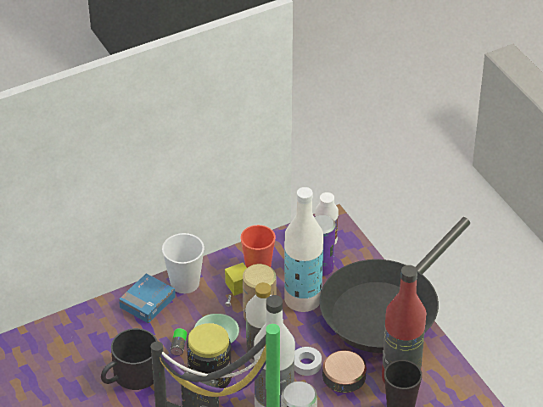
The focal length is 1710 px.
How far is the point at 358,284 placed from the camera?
139.14 inches

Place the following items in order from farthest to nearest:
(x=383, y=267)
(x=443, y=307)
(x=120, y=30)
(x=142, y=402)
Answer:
(x=120, y=30) > (x=443, y=307) > (x=383, y=267) > (x=142, y=402)

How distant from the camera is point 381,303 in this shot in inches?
137.66

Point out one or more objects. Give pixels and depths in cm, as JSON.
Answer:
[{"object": "can", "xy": [344, 371], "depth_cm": 332.8}, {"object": "cup", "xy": [258, 245], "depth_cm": 355.9}]

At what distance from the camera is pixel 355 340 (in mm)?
3426

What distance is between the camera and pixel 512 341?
459.7 centimetres

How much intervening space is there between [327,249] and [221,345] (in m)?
0.363

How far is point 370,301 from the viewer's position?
3.502 metres

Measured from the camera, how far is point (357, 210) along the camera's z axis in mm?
4955

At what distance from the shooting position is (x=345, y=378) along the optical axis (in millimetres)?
3315

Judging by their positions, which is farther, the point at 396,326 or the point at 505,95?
the point at 505,95

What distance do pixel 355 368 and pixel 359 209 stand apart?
1654mm

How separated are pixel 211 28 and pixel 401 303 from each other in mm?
740

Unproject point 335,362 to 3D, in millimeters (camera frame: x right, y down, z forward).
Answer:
(125, 311, 3345)

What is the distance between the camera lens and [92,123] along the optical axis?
3535mm

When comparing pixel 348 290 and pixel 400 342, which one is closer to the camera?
pixel 400 342

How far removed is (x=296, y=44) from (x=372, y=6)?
1.056 feet

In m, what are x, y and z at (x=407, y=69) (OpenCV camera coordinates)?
(0.430, -0.425, 5.411)
